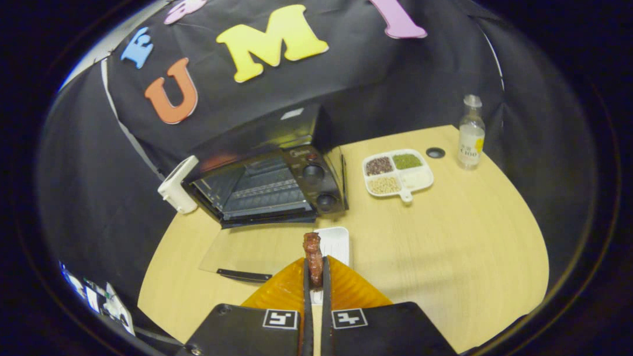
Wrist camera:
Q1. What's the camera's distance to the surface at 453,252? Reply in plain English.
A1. The surface at 453,252 appears at a camera distance of 22.5 cm.

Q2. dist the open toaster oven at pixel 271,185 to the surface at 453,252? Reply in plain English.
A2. Going straight from the open toaster oven at pixel 271,185 to the surface at 453,252 covers 43.8 cm.

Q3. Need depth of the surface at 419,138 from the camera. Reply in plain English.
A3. Seen from the camera, the surface at 419,138 lies at a depth of 51.7 cm.

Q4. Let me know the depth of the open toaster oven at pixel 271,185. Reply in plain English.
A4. The estimated depth of the open toaster oven at pixel 271,185 from the camera is 47.0 cm.

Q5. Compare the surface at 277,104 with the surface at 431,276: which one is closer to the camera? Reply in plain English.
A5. Comparing how far the surface at 277,104 and the surface at 431,276 are from the camera, the nearer is the surface at 431,276.

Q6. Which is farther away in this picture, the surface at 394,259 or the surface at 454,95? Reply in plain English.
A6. In terms of distance to the camera, between the surface at 394,259 and the surface at 454,95 the larger belongs to the surface at 454,95.

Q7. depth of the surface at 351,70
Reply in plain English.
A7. Along the camera's viewing axis, the surface at 351,70 is 49.7 cm out.

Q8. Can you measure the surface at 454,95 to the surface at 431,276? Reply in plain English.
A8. Straight-line distance, the surface at 454,95 to the surface at 431,276: 68.9 cm.

